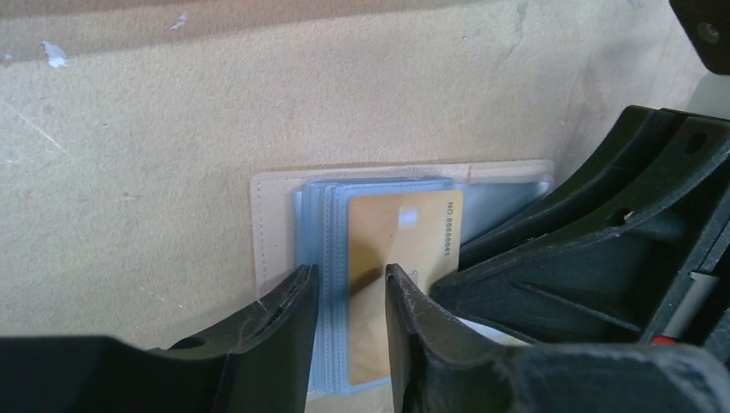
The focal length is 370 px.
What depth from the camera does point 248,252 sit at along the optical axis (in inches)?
5.78

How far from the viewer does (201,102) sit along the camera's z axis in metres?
0.129

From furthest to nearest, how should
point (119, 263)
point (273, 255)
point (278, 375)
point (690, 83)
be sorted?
point (690, 83) → point (273, 255) → point (119, 263) → point (278, 375)

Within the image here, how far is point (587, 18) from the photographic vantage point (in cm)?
19.7

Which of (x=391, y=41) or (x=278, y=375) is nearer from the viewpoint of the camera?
(x=278, y=375)

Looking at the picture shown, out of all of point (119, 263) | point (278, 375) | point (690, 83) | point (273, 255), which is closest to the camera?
point (278, 375)

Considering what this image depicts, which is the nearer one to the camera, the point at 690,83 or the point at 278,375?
the point at 278,375

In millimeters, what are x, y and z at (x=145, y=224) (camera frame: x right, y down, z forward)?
(-79, 5, 129)

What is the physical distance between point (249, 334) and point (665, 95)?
0.292 metres

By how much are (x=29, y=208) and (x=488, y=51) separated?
0.189 metres

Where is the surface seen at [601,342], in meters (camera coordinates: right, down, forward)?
(0.095, 0.054, 0.151)

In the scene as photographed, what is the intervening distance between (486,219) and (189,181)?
5.63 inches

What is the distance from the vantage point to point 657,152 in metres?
0.150

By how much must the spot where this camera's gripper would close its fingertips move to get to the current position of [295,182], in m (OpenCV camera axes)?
(-0.022, -0.036, 0.000)

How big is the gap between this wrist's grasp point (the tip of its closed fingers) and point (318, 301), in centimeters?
1.8

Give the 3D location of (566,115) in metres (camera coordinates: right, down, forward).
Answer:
(0.109, -0.053, 0.205)

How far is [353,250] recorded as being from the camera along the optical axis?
0.148m

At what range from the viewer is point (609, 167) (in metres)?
0.155

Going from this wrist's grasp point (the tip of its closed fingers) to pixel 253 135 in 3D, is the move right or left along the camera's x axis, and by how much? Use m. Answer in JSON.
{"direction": "left", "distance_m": 0.036}

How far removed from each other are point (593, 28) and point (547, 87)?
0.145 feet

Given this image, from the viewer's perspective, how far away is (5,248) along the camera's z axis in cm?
11.4

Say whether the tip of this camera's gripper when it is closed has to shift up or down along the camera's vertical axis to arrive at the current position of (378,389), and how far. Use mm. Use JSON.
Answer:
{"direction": "down", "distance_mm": 68}

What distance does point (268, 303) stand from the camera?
98 mm

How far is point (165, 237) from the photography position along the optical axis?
0.133 metres

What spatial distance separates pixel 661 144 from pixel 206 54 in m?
0.178

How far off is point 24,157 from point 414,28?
0.145 meters

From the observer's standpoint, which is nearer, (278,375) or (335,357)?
(278,375)
